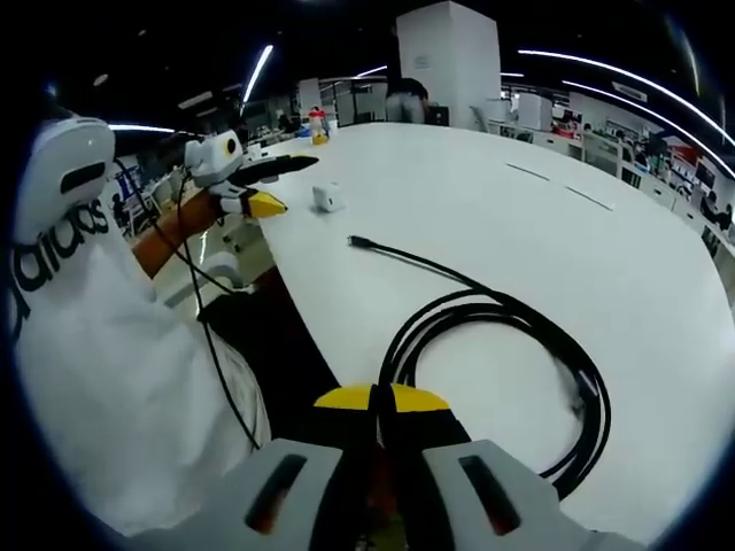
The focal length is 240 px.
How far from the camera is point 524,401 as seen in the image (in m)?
0.120

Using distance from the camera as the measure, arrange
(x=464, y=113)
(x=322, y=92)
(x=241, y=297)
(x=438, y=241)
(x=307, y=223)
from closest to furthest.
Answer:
(x=438, y=241) → (x=307, y=223) → (x=241, y=297) → (x=464, y=113) → (x=322, y=92)

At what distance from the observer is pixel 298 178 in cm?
53.4

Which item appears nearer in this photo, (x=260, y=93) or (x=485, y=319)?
(x=485, y=319)

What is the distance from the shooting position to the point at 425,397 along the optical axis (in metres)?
0.096

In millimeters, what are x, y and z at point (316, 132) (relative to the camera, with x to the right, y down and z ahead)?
(-294, -679, 939)

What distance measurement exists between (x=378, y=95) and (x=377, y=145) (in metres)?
5.818

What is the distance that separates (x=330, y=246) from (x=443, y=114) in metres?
3.190

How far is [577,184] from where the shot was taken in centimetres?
43.4

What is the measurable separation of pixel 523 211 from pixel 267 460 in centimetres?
39.0

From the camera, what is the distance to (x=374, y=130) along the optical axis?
1.256 m

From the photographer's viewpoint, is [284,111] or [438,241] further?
[284,111]

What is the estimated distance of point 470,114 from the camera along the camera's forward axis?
2.557 metres

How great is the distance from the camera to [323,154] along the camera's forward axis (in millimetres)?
758

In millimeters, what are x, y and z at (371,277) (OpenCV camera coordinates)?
(-8, -3, 224)

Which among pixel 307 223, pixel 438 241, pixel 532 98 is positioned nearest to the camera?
pixel 438 241

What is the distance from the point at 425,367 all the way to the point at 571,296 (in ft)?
0.523

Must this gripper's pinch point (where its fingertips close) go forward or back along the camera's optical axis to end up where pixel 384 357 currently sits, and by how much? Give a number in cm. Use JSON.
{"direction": "forward", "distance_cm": 3.2}

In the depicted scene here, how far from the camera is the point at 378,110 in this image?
5070 millimetres

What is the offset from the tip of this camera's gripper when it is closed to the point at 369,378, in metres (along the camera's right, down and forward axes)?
(-0.019, 0.008, 0.021)

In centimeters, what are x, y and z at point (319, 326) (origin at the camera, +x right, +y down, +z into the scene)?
(-4.8, 3.7, 18.5)

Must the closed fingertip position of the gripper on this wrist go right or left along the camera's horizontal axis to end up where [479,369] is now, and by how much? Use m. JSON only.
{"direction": "right", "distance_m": 0.054}

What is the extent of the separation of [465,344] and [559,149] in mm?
2601

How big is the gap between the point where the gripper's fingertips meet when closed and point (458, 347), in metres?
0.054

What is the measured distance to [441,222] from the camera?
294 mm

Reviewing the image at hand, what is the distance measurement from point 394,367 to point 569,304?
168mm
